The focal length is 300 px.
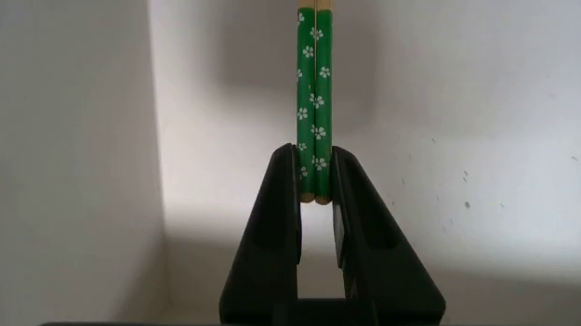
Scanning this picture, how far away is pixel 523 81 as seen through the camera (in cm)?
15.8

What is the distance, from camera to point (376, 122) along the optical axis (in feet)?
0.575

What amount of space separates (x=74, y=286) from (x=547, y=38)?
26.0 centimetres

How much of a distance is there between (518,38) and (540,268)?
0.137 meters

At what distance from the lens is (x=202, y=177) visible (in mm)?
202

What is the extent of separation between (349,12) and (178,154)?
13.3 centimetres

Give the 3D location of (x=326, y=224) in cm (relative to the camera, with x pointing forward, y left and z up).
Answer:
(19.0, -2.2, -3.8)

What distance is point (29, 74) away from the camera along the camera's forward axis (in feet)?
0.365

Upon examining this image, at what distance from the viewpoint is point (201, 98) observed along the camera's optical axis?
0.185 meters

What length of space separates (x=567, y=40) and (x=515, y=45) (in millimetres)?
23

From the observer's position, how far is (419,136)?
0.174 meters

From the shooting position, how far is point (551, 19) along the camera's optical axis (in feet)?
0.486

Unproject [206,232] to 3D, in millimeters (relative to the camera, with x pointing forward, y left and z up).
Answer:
(214, 59, -49)

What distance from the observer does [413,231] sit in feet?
0.626

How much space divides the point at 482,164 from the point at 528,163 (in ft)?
0.077

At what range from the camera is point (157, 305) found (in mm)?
216

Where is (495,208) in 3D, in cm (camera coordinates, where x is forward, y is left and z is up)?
(17.9, -12.1, -2.7)

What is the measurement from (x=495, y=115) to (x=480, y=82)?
2.1 cm
